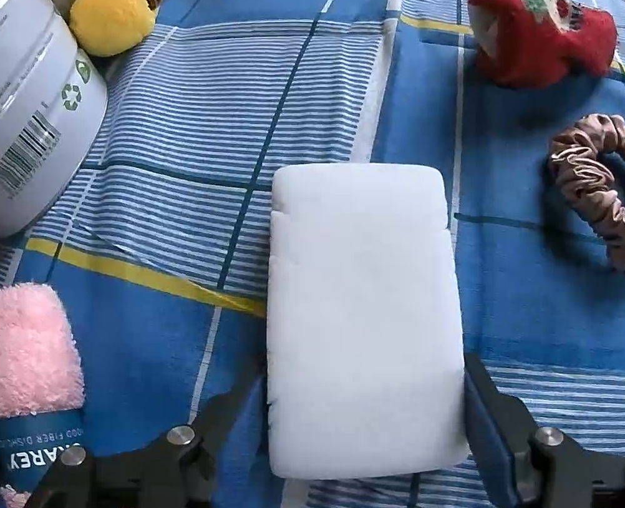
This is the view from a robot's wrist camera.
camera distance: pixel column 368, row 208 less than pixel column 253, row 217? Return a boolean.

true

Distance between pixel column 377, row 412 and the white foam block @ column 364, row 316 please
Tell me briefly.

Close to 26 millimetres.

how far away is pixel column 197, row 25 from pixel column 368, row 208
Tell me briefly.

Best guess: 176 millimetres.

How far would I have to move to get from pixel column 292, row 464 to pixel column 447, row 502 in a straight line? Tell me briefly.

Approximately 50 millimetres.

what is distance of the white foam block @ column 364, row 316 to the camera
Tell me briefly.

104 millimetres from the camera.

